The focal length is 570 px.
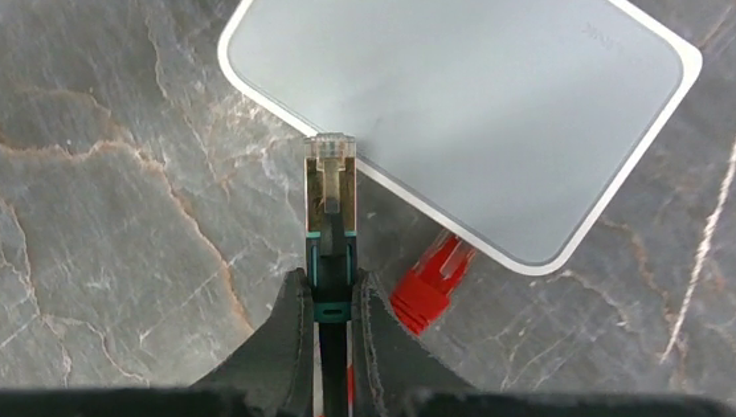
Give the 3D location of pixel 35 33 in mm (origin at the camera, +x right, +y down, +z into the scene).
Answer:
(-97, -51, 162)

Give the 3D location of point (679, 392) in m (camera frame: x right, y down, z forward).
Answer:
(0.093, 0.055, 0.172)

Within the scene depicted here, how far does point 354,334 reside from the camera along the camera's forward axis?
10.1cm

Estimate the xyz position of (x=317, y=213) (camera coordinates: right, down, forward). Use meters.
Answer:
(-0.012, 0.001, 0.131)

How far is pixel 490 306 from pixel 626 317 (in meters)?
0.040

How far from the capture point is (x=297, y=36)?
0.140 meters

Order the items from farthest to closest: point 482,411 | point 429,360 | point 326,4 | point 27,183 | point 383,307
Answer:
1. point 27,183
2. point 326,4
3. point 383,307
4. point 429,360
5. point 482,411

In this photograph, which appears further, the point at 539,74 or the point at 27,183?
the point at 27,183

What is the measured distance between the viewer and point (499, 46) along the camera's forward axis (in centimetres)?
14.0

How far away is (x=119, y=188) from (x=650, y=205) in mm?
155

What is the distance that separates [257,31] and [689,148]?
12.4cm

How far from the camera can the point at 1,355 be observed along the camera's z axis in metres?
0.171

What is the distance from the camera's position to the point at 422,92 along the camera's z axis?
5.57 inches

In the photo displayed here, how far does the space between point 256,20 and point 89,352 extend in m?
0.112

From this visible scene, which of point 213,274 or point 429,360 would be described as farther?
point 213,274

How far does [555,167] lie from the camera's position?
0.144 m

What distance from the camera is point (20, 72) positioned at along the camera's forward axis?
163mm

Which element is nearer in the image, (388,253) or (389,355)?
(389,355)

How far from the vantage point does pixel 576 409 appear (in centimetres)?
3.4

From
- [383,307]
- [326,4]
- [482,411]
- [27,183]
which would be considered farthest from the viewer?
[27,183]

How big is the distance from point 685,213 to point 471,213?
68mm

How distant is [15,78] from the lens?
0.535 ft
